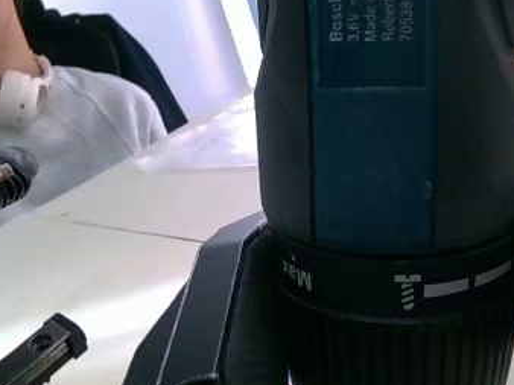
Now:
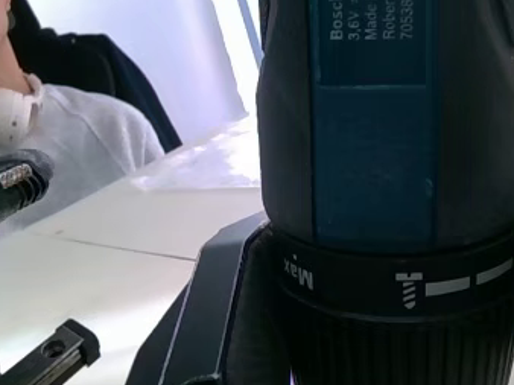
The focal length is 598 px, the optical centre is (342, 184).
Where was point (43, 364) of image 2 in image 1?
[30, 357]
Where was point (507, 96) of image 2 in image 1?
on the gripper
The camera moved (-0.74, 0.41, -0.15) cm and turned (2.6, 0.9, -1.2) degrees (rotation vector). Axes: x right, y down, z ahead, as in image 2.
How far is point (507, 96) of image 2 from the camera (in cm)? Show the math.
Same point in image 1: it moves with the camera, so can't triangulate
Depth by eye ≈ 7.0 cm
